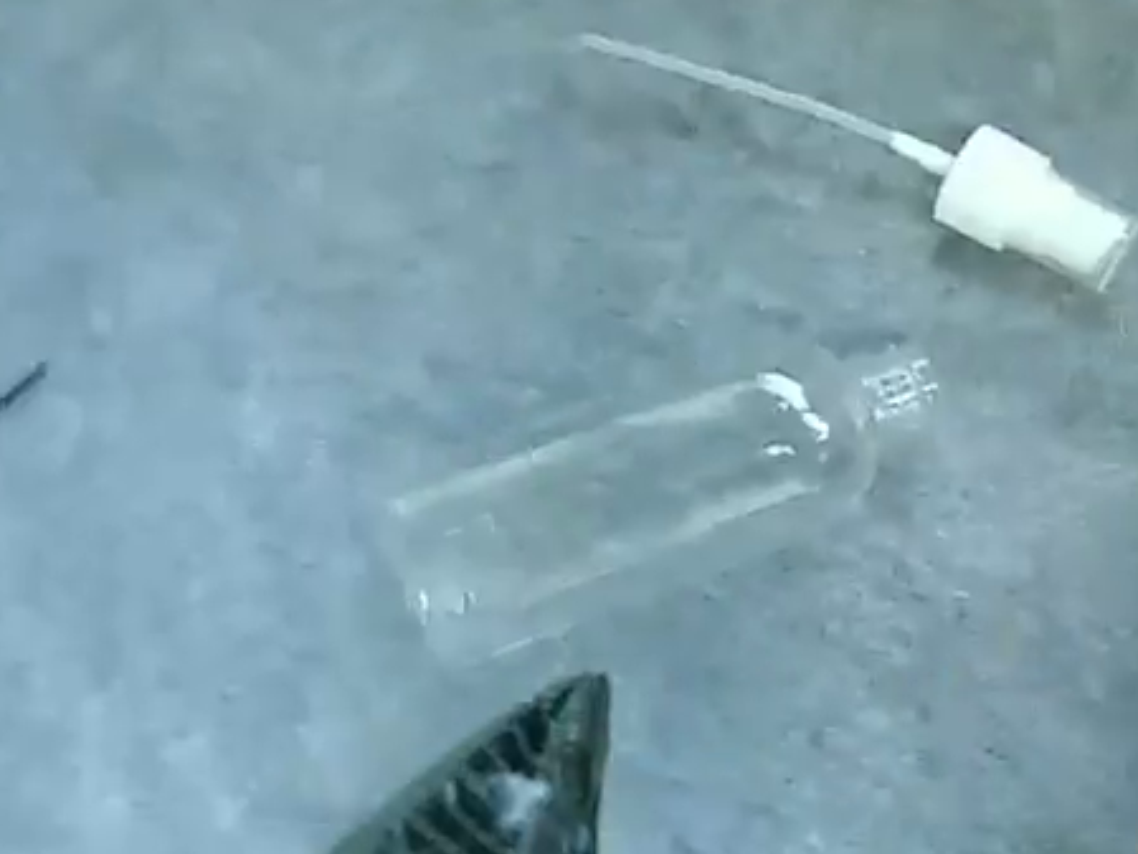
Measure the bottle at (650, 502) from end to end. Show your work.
Real size ~ 12.4 cm
Edges: (404, 592), (930, 400)
Size in the image = sqrt((930 - 404)**2 + (592 - 400)**2) = 560 px
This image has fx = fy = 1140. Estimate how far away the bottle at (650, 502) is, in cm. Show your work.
Depth = focal length * real size / size in the image = 1140 * 12.4 / 560 = 25.2 cm
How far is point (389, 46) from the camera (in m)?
0.309
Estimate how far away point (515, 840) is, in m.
0.095
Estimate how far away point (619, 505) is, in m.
0.253
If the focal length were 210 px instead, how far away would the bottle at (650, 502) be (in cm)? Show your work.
Depth = focal length * real size / size in the image = 210 * 12.4 / 560 = 4.7 cm
